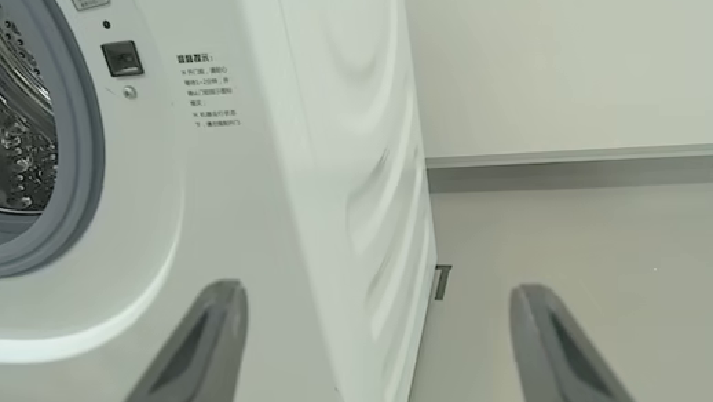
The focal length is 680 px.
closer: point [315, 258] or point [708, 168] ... point [315, 258]
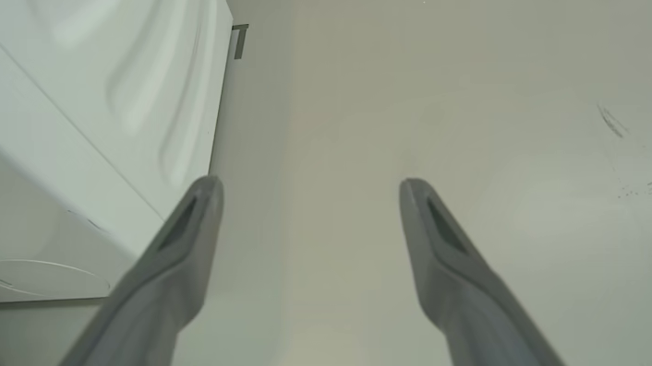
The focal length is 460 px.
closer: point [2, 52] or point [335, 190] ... point [2, 52]
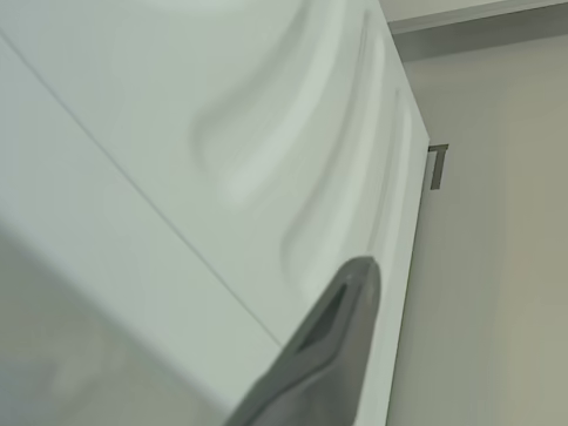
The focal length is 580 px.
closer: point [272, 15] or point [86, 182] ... point [86, 182]
